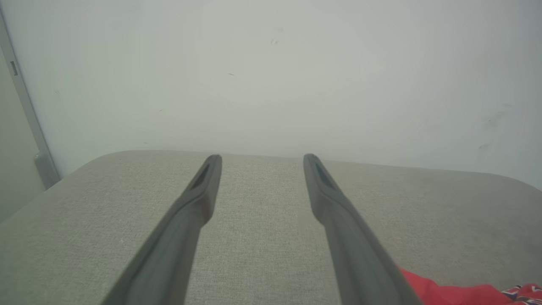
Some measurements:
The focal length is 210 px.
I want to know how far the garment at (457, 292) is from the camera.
0.205 m

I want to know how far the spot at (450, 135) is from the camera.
0.650 m

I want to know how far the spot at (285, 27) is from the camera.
0.521 m

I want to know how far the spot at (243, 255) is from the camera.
0.247 m

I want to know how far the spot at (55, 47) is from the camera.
0.537 m

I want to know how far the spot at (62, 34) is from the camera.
0.524 m

